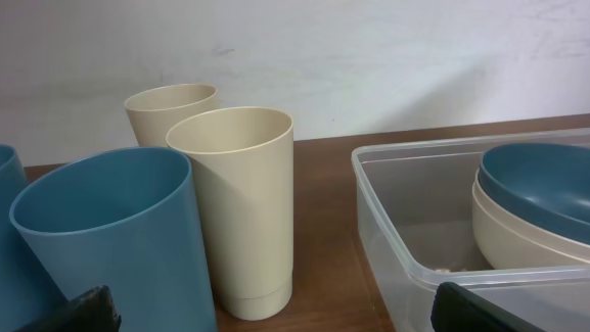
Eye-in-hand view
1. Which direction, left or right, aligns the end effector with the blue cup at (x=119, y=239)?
Left
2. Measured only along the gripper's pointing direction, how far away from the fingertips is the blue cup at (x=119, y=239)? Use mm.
About 51 millimetres
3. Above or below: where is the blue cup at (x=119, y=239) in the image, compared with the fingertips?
Above
